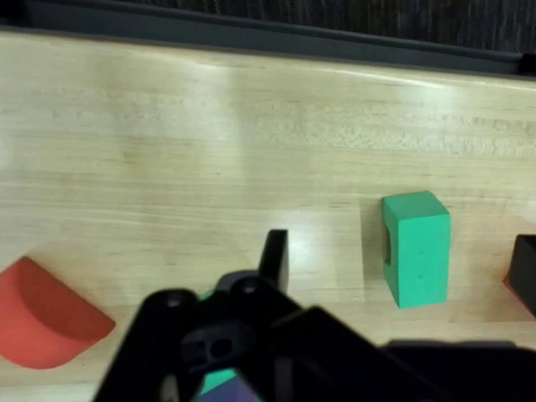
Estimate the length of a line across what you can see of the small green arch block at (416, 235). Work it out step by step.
Physical size ≈ 8.2 cm
Edges: (415, 192), (420, 305)
Size in pixels = √((420 - 415)² + (305 - 192)²) = 113 px
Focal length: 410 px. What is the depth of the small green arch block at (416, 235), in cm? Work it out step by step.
Distance = focal length × physical size / size in pixels = 410 × 8.2 / 113 = 29.8 cm
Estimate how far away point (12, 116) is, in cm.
23.8
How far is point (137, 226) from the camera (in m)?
0.279
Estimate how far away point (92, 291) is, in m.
0.296
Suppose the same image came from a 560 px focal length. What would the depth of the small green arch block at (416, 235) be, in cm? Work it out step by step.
Distance = focal length × physical size / size in pixels = 560 × 8.2 / 113 = 40.6 cm
